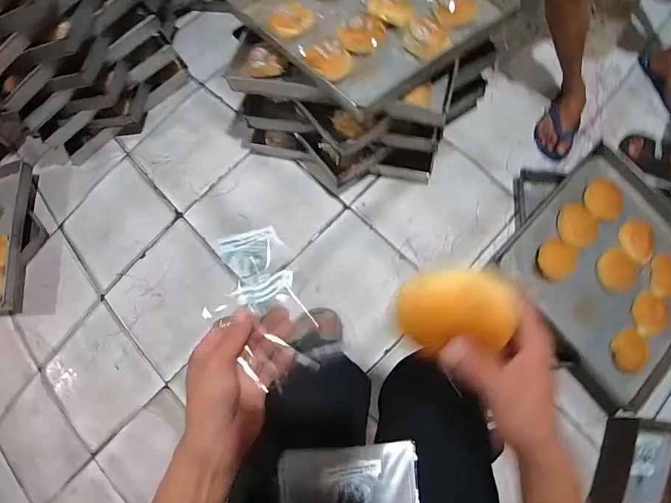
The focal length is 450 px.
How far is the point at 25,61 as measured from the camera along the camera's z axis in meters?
0.790

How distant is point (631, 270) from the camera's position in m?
0.873

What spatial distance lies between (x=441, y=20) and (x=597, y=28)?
613 millimetres

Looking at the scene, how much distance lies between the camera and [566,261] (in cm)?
89.6

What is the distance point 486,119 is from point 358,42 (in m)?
0.463

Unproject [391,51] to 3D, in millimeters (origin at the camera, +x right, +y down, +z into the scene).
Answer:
(114, -398, 836)

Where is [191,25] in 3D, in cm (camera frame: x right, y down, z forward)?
(-46.6, -76.3, 131.8)

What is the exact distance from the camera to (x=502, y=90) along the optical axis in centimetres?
111.6

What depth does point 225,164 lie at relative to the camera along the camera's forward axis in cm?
113.3

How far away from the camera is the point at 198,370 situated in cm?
37.6

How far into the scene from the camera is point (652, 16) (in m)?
1.194

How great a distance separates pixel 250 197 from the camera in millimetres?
1098

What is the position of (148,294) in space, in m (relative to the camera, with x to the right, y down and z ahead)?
(-0.466, 0.104, 1.059)

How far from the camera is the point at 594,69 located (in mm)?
1157
